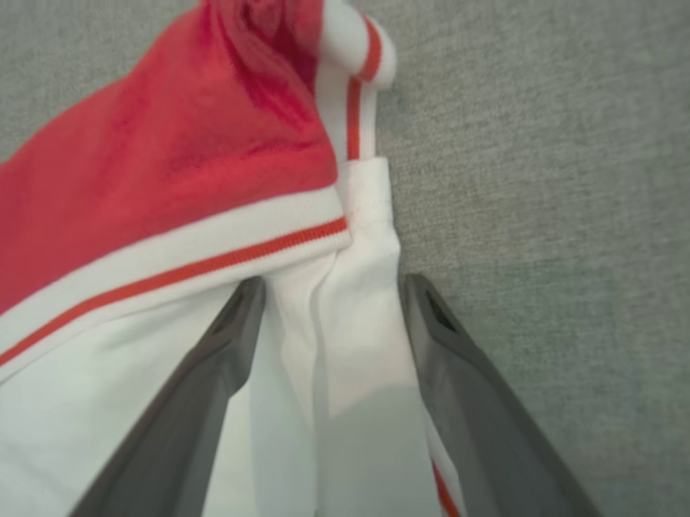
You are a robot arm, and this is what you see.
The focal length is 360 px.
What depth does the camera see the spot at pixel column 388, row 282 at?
95 mm
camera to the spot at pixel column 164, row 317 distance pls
98 mm
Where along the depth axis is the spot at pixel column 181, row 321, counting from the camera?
101 mm
